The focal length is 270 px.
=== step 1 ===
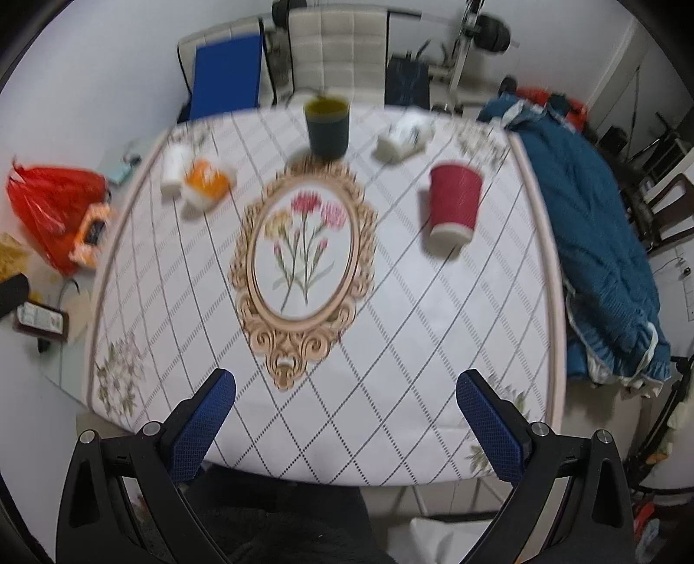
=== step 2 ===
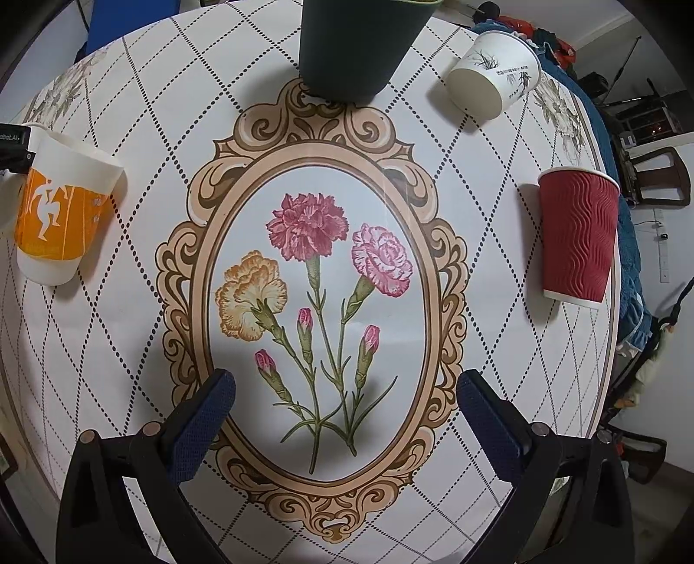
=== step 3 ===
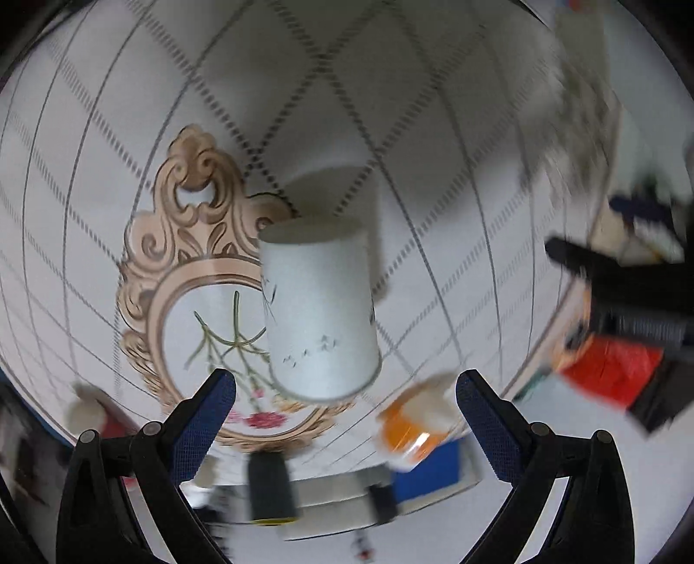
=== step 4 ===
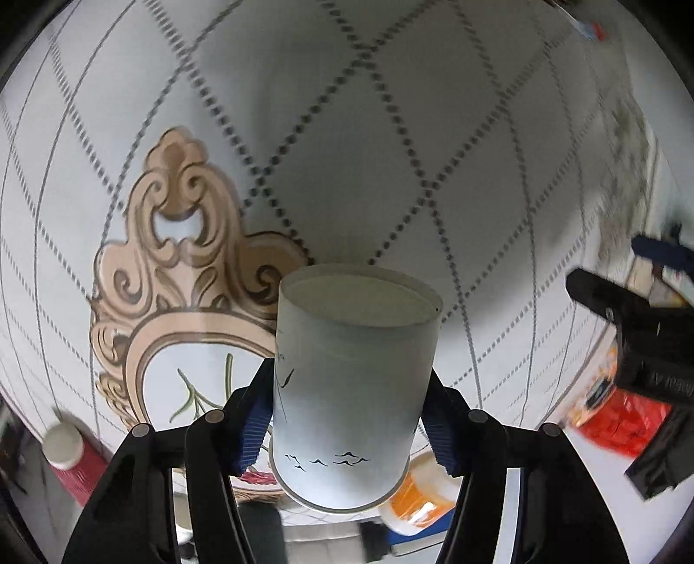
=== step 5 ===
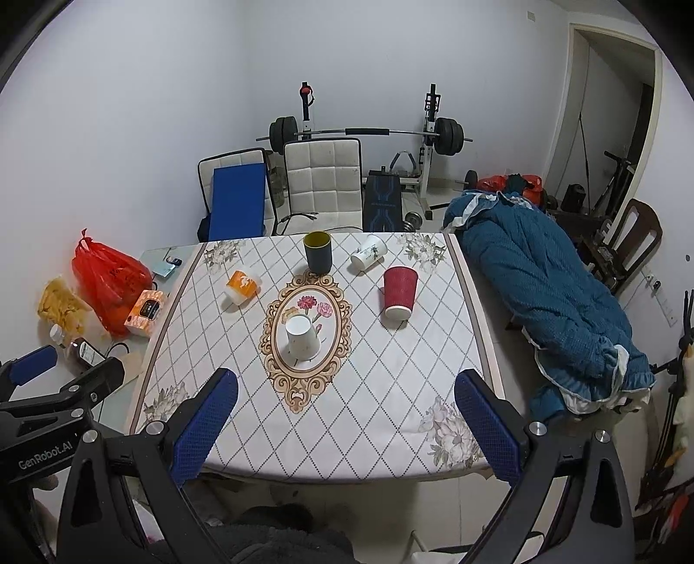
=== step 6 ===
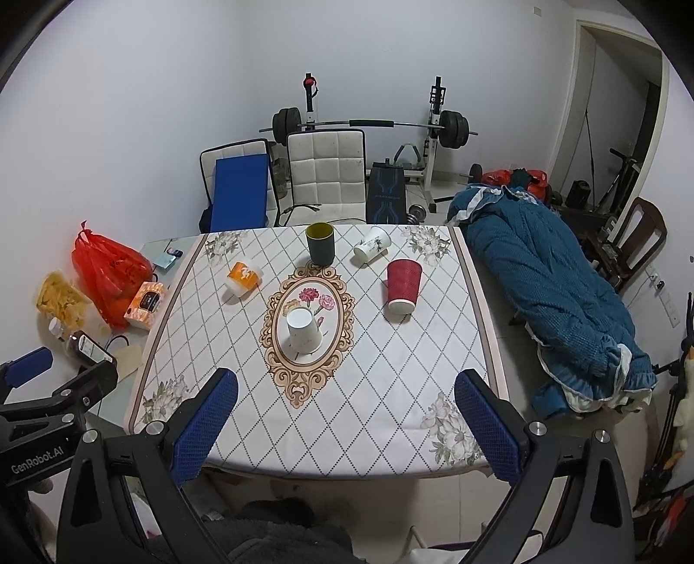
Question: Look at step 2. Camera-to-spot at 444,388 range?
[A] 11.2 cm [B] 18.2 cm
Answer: B

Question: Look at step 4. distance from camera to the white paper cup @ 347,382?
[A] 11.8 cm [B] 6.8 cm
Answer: B

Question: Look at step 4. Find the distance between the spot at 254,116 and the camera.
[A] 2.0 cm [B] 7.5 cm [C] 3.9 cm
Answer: B

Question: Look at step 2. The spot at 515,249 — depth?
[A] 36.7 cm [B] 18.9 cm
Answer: B

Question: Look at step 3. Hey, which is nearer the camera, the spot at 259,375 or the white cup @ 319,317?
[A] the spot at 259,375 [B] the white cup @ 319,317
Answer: B

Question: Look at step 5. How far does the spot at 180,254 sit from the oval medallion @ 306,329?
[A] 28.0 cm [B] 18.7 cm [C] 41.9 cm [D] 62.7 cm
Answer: D

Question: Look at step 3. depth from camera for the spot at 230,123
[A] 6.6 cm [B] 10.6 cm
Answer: B

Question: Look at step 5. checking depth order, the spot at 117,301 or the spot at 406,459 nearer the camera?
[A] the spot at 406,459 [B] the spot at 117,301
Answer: A

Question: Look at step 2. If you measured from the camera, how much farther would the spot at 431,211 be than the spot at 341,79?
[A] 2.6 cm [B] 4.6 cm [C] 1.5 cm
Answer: B

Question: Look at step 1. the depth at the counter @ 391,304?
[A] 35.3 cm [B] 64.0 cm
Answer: A

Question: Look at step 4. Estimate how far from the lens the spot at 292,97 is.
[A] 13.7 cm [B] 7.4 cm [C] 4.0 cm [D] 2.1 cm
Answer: B

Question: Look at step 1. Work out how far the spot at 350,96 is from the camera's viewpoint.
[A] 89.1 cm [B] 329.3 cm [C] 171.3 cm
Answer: A

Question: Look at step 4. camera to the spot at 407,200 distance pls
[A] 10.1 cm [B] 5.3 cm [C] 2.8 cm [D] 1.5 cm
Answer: A

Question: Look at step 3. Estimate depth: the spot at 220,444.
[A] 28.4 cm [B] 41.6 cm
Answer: A

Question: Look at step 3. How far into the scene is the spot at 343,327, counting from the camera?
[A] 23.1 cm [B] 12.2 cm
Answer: B

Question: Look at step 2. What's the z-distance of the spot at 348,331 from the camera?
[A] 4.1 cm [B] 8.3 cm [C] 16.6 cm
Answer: C

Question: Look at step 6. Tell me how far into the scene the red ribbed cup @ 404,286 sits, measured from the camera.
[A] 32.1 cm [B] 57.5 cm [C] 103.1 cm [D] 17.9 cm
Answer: B

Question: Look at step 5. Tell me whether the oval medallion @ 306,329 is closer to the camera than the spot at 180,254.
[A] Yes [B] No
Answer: A

